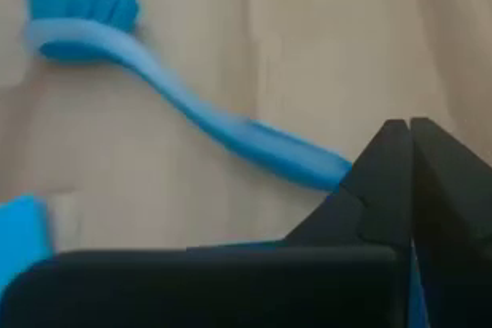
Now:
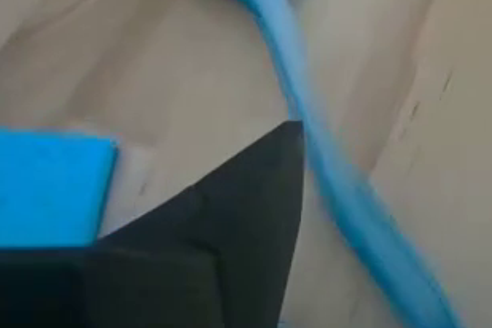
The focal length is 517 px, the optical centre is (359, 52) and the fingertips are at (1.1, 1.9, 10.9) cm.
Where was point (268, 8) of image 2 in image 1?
[124, 51]
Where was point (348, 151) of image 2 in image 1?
[235, 118]
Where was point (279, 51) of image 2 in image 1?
[148, 76]
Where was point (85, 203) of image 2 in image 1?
[31, 245]
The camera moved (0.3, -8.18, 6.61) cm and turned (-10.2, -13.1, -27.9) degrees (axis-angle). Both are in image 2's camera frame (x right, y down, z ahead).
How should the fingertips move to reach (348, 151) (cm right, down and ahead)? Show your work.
In image 1: (235, 118)
Lens distortion: small
Corrected for the turn = (235, 118) rotated by (10.2, 13.1, 27.9) degrees = (357, -8)
Shift in y = -8 − 151 = -159 px
Pixels from centre = -8 − 52 = -60 px
Depth = (focal length × move down − pixels from centre × move ahead) ÷ shift = (517 × (-8.18) − (-60) × 6.61) ÷ (-159) = (-4229.06 − (-396.6)) ÷ (-159) = -3832.46 ÷ (-159) = 24.1 cm
Right of the camera = (x − centre x) × depth ÷ focal length = (348 − 359) × 24.1 ÷ 517 = -0.5 cm
Down from the camera = (y − centre y) × depth ÷ focal length = (151 − 52) × 24.1 ÷ 517 = 4.6 cm
From the fingertips = (right, down, depth) − fingertips = (-0.5, 4.6, 24.1) − (1.1, 1.9, 10.9) = (-1.6, 2.7, 13.2) cm
If I closed now, would that point be between the fingertips? no
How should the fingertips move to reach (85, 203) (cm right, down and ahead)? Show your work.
In image 1: (31, 245)
Lens distortion: small
Corrected for the turn = (31, 245) rotated by (10.2, 13.1, 27.9) degrees = (157, 9)
Shift in y = 9 − 203 = -194 px
Pixels from centre = 9 − 52 = -43 px
Depth = (focal length × move down − pixels from centre × move ahead) ÷ shift = (517 × (-8.18) − (-43) × 6.61) ÷ (-194) = (-4229.06 − (-284.23)) ÷ (-194) = -3944.83 ÷ (-194) = 20.3 cm
Right of the camera = (x − centre x) × depth ÷ focal length = (85 − 359) × 20.3 ÷ 517 = -10.8 cm
Down from the camera = (y − centre y) × depth ÷ focal length = (203 − 52) × 20.3 ÷ 517 = 5.9 cm
From the fingertips = (right, down, depth) − fingertips = (-10.8, 5.9, 20.3) − (1.1, 1.9, 10.9) = (-11.9, 4.0, 9.4) cm
If I closed now, would that point be between the fingertips? no
